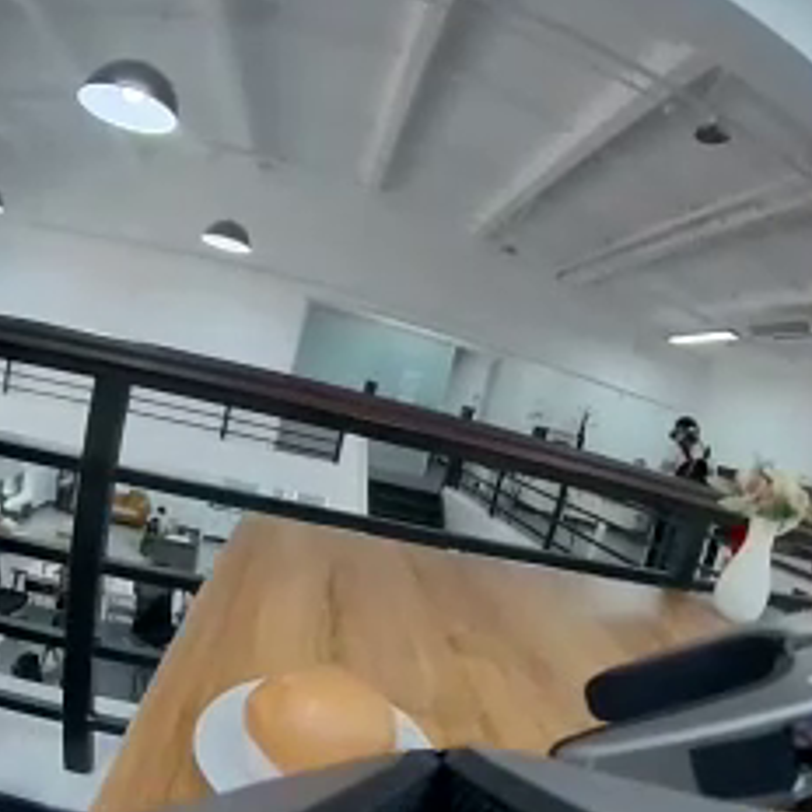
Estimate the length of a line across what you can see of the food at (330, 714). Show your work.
Actual span ≈ 7.8 cm
Opposite edges: (251, 730), (385, 703)
Span in pixels = sqrt((385 - 251)^2 + (730 - 703)^2) = 137 px
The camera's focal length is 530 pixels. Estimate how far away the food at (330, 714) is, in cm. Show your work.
Depth = focal length * actual span / span in pixels = 530 * 7.8 / 137 = 30.2 cm
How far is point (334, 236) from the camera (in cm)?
584.8
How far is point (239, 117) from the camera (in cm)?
454.5
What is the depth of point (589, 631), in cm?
68.4
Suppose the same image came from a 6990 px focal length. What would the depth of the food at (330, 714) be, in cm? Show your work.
Depth = focal length * actual span / span in pixels = 6990 * 7.8 / 137 = 398.0 cm
